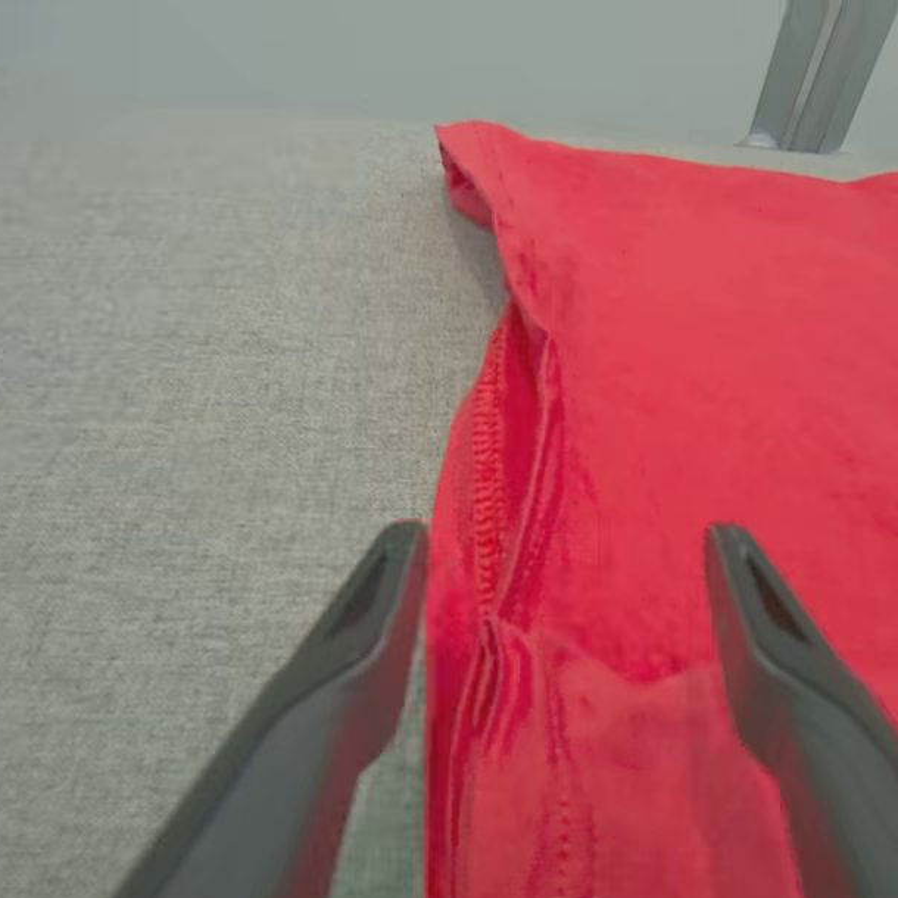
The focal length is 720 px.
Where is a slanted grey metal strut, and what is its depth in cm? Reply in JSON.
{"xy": [823, 66], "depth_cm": 53.0}
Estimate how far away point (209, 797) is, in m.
0.064
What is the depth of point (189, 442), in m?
0.156
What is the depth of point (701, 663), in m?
0.132
